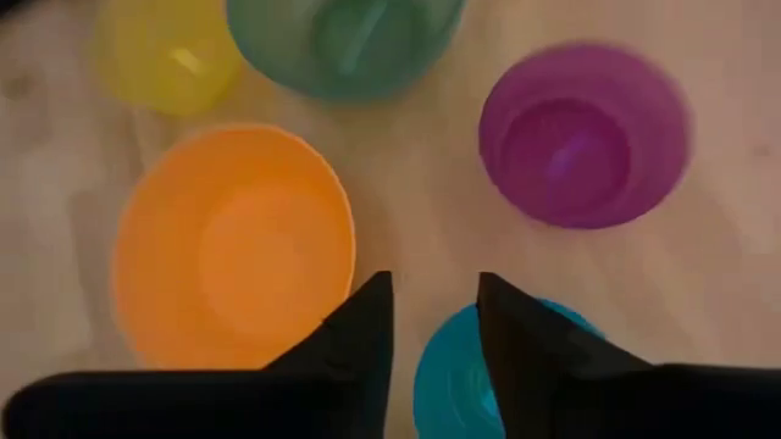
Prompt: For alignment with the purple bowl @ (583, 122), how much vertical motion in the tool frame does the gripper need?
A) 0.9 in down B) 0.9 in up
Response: B

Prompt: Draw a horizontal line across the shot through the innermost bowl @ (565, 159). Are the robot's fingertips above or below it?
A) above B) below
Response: B

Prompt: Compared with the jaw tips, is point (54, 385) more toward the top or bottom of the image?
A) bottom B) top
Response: A

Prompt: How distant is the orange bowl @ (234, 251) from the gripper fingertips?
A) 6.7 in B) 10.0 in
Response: B

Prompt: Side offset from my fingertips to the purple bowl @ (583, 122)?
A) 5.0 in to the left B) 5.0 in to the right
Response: B

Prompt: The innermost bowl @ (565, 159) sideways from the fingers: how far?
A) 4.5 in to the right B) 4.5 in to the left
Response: A

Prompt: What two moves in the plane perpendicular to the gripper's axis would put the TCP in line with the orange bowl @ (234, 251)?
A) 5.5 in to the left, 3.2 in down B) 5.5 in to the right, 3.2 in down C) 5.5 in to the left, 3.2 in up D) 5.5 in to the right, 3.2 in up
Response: A

